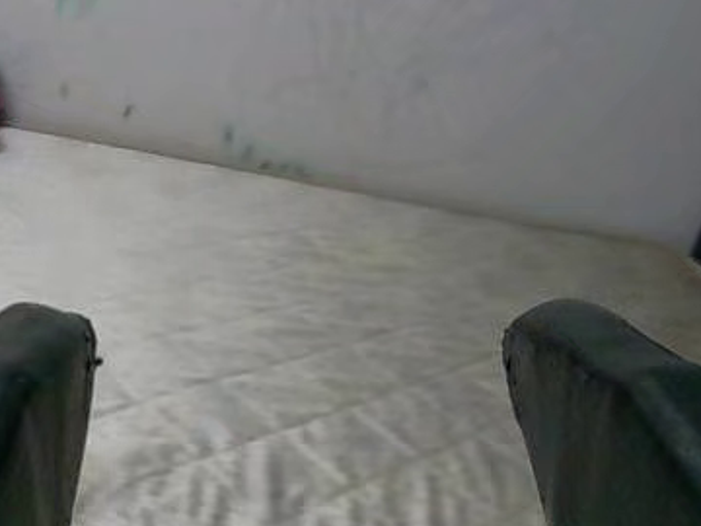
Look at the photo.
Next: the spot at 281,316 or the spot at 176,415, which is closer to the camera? spot at 176,415
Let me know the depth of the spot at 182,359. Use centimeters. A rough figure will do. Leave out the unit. 83
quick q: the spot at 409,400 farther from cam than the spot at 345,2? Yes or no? No
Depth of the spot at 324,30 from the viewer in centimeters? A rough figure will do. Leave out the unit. 133
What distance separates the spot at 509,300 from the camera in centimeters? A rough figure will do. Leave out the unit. 114
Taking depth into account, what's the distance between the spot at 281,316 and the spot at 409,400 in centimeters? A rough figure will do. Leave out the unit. 19
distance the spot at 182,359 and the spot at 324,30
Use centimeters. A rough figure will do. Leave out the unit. 71
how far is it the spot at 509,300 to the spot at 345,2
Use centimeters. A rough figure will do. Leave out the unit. 55
